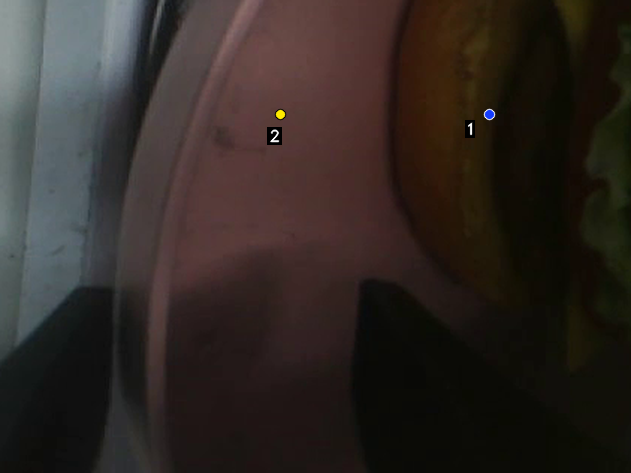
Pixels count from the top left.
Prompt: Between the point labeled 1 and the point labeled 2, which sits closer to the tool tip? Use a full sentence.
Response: If you compare the point labeled 1 and the point labeled 2, the one nearest the gripper jaws is the point labeled 2.

